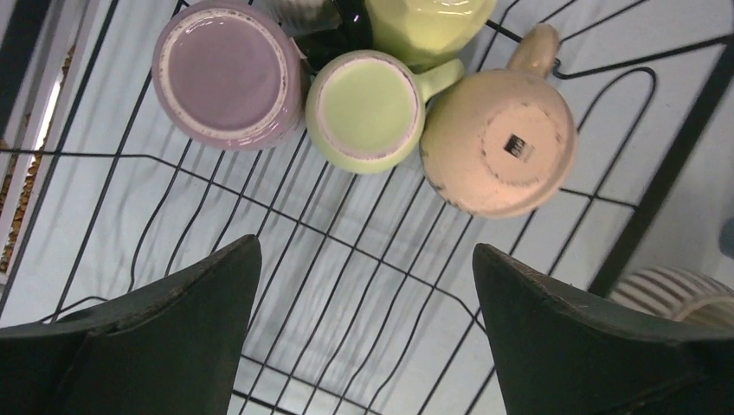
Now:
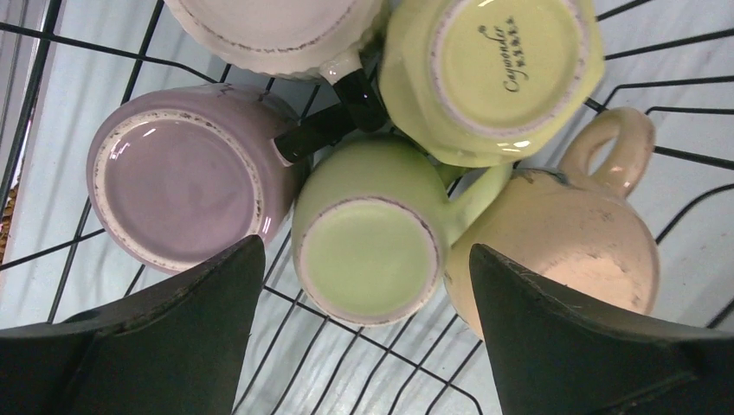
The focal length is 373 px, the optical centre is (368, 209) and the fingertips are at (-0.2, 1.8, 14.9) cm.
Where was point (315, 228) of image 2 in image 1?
[329, 82]
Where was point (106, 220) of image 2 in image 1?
[166, 96]
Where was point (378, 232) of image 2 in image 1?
[374, 83]
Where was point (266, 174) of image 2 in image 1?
[288, 58]
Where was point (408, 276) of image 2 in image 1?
[397, 117]
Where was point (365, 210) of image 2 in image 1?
[364, 65]
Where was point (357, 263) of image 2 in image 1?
[360, 109]
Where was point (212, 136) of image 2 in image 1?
[250, 28]
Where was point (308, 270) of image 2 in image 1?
[325, 117]
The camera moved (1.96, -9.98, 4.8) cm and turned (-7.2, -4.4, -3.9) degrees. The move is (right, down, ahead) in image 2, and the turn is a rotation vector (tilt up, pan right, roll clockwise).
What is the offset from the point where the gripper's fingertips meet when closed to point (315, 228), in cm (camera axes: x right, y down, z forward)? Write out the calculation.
Same point in image 1: (329, 82)
Lens distortion: small
Without the rotation = (329, 82) rotated by (7.2, 4.4, 3.9) degrees = (367, 26)
Disparity in y = 26 - 228 = -202 px
Pixels from centre = 26 - 209 = -183 px
Depth = (focal length * move down - pixels from centre * move ahead) / disparity = (373 * (-9.98) - (-183) * 4.8) / (-202) = (-3722.54 - (-878.4)) / (-202) = -2844.14 / (-202) = 14.1 cm
Right of the camera = (x - centre x) * depth / focal length = (315 - 368) * 14.1 / 373 = -2.0 cm
Down from the camera = (y - centre y) * depth / focal length = (228 - 209) * 14.1 / 373 = 0.7 cm
From the fingertips = (right, down, depth) - fingertips = (-2.0, 0.7, 14.1) - (-0.2, 1.8, 14.9) = (-1.8, -1.1, -0.8) cm
Between the fingers? maybe
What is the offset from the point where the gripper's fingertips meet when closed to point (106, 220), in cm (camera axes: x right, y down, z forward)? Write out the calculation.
Same point in image 1: (166, 96)
Lens distortion: small
Without the rotation = (166, 96) rotated by (7.2, 4.4, 3.9) degrees = (203, 35)
Disparity in y = 35 - 220 = -185 px
Pixels from centre = 35 - 209 = -174 px
Depth = (focal length * move down - pixels from centre * move ahead) / disparity = (373 * (-9.98) - (-174) * 4.8) / (-185) = (-3722.54 - (-835.2)) / (-185) = -2887.34 / (-185) = 15.6 cm
Right of the camera = (x - centre x) * depth / focal length = (106 - 368) * 15.6 / 373 = -11.0 cm
Down from the camera = (y - centre y) * depth / focal length = (220 - 209) * 15.6 / 373 = 0.5 cm
From the fingertips = (right, down, depth) - fingertips = (-11.0, 0.5, 15.6) - (-0.2, 1.8, 14.9) = (-10.8, -1.3, 0.7) cm
Between the fingers? no
